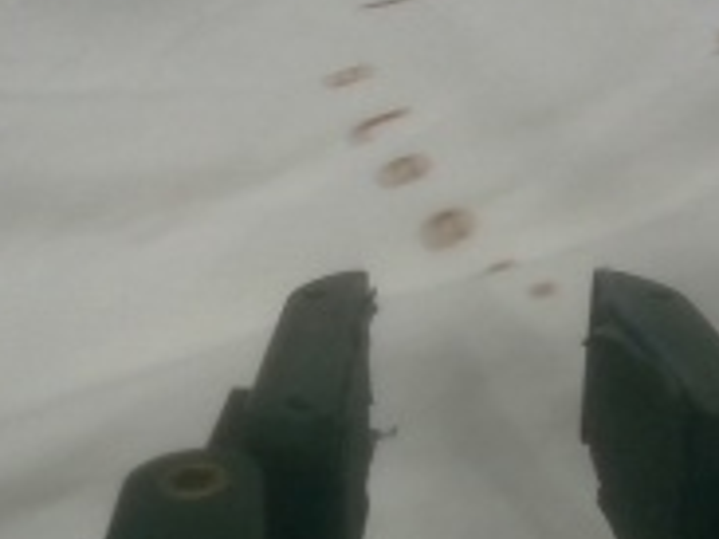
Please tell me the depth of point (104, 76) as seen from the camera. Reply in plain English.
Its depth is about 19.1 centimetres.
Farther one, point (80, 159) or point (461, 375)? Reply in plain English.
I think point (80, 159).
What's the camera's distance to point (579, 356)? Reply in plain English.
The camera is 14.6 centimetres from point (579, 356).
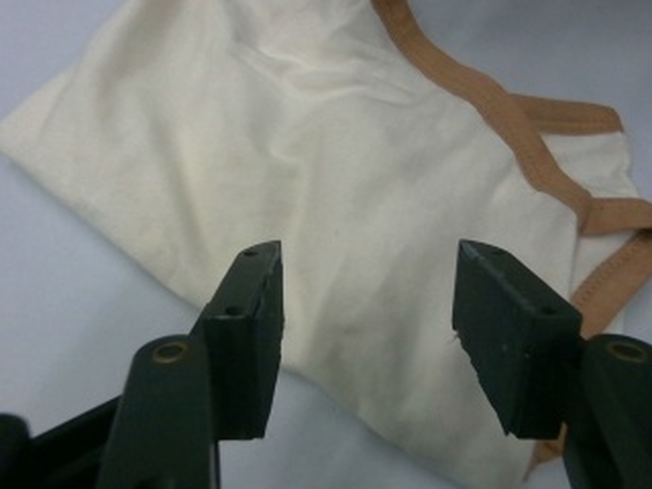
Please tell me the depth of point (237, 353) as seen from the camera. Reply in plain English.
Its depth is about 7.1 centimetres.
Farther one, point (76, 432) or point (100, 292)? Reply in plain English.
I think point (100, 292).
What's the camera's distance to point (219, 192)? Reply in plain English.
The camera is 16.3 centimetres from point (219, 192).
